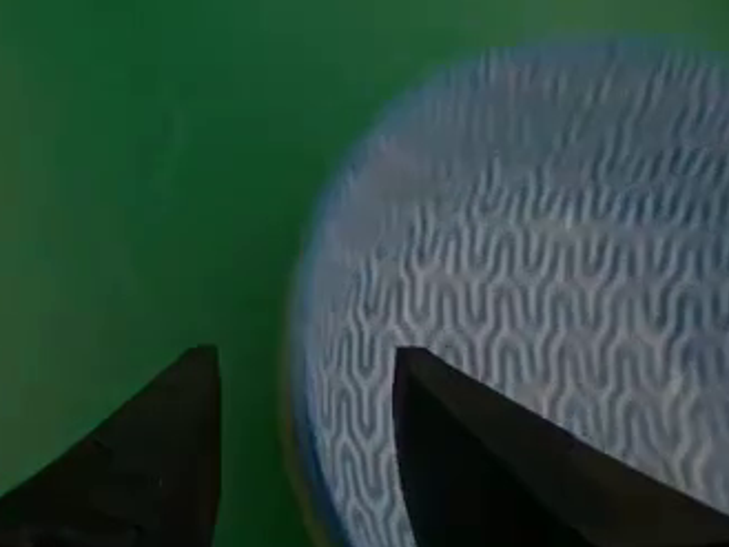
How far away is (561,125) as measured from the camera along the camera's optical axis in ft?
0.539

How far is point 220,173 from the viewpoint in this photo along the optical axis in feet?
0.546

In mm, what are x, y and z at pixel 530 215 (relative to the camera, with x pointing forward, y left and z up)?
(166, -35, 13)

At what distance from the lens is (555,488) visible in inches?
2.67

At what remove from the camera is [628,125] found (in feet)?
0.542

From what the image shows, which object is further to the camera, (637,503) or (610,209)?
(610,209)

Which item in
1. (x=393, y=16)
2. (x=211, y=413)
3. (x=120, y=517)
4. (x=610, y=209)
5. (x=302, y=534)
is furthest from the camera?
(x=393, y=16)

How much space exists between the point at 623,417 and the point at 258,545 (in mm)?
81

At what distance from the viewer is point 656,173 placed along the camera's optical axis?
0.167 m

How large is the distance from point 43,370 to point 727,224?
0.484 ft

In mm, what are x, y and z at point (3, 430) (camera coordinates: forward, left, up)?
(136, 73, -32)

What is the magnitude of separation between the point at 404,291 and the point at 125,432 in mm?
91

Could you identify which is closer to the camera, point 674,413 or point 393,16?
point 674,413

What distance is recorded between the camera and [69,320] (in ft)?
0.480

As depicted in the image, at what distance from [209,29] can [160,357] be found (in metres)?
0.085

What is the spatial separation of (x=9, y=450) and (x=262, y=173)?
0.083m

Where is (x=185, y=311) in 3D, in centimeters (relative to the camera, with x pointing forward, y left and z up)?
(15.4, 3.9, -0.8)

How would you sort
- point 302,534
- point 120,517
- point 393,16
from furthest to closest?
point 393,16
point 302,534
point 120,517

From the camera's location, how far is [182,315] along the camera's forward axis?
15.4 centimetres

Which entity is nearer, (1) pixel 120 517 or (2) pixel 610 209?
(1) pixel 120 517

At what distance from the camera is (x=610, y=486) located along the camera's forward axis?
0.226 feet

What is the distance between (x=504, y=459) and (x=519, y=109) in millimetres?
105

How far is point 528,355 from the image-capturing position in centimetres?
16.1
